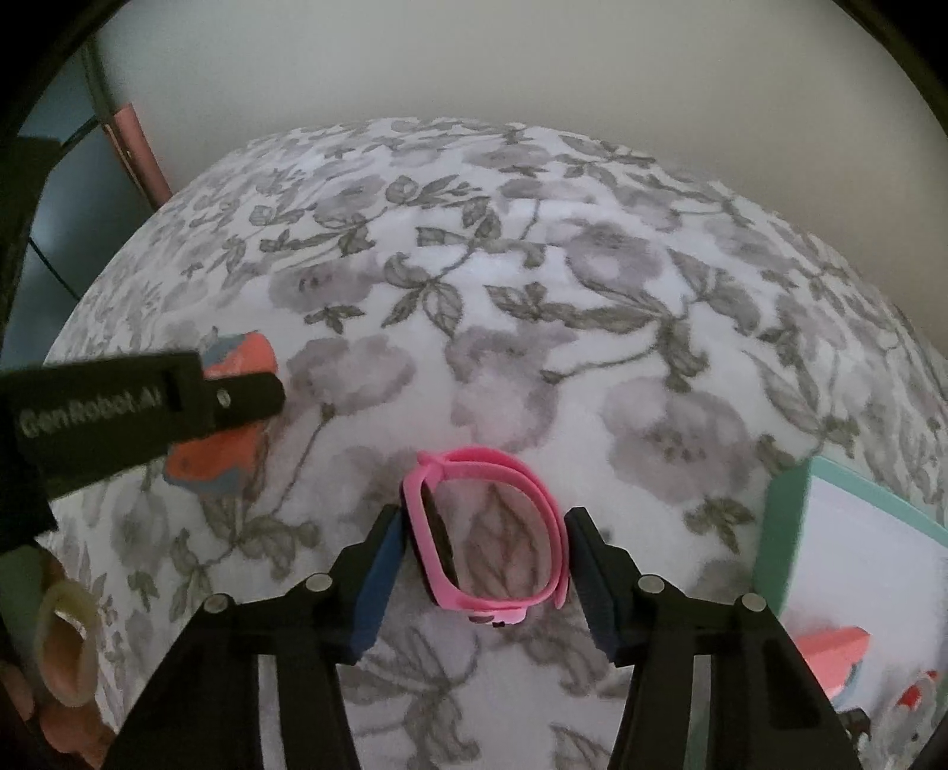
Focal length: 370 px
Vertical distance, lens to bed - 13.9 cm
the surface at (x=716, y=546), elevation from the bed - 0.0 cm
